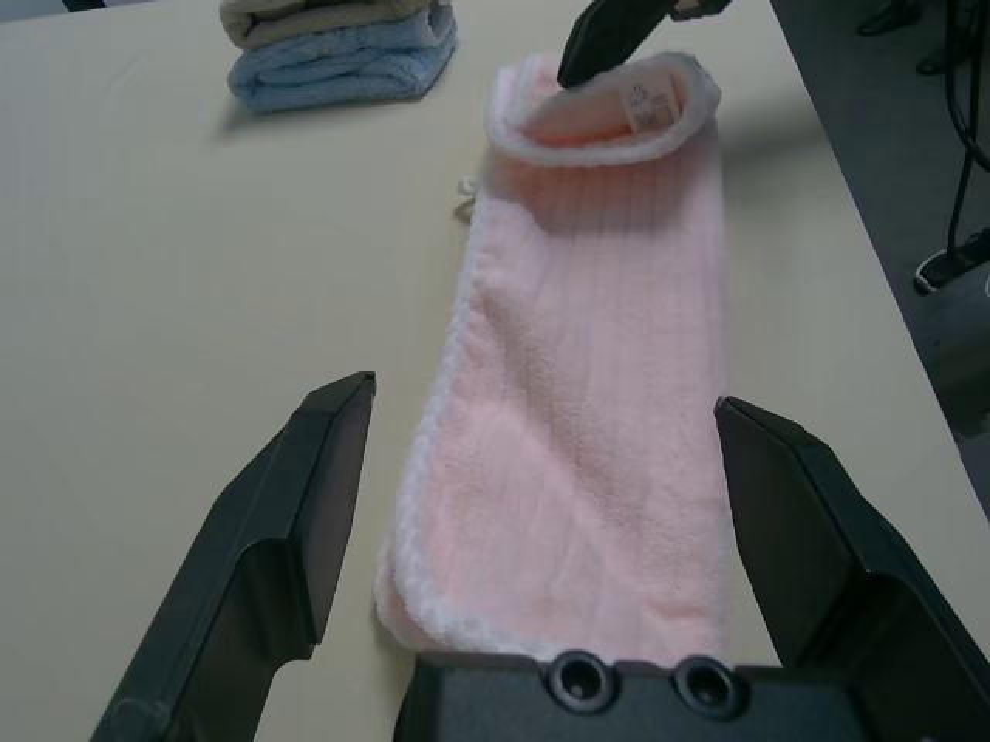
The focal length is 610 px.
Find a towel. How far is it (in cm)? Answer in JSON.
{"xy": [562, 524], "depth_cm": 19.7}
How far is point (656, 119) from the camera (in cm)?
30.7
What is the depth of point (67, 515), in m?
0.240
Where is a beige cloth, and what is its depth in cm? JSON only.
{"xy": [256, 23], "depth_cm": 42.0}
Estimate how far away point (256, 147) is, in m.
0.429
